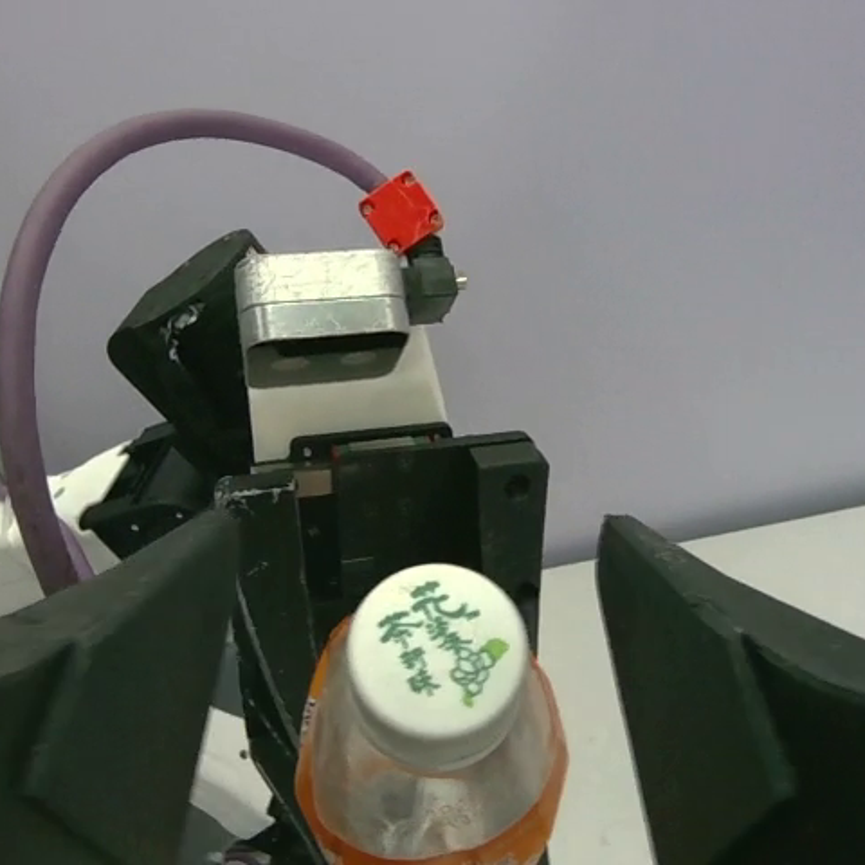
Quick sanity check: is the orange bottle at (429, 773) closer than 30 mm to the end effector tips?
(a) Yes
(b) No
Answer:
(b) No
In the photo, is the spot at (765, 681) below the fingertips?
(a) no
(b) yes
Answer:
(b) yes
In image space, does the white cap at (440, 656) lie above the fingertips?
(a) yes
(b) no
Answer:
(b) no
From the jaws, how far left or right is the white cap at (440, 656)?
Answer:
4 mm right.
